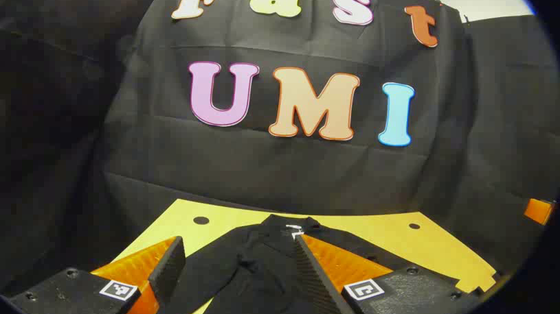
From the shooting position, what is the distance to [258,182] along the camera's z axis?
2.840 feet

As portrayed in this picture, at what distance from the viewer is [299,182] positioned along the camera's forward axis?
0.851 metres

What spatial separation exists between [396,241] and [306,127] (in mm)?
582

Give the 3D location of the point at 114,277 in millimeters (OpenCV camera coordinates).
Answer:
(-74, 71, 66)

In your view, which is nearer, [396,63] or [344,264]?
[344,264]

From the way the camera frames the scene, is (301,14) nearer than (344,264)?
No

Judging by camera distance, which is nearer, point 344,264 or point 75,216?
point 344,264

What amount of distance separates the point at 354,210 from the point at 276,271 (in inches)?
19.74

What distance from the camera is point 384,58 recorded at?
2.505ft

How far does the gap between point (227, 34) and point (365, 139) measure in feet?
2.516

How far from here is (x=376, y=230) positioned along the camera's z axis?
26.74 inches

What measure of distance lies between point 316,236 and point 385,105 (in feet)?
2.029

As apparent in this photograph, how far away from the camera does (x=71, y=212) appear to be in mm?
510

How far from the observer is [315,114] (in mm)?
808

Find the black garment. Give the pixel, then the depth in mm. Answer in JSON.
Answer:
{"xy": [248, 297], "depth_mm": 359}

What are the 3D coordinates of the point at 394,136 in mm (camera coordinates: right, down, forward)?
(477, -83, 812)

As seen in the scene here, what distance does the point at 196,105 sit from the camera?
83.5 centimetres

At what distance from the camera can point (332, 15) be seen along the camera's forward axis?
746mm
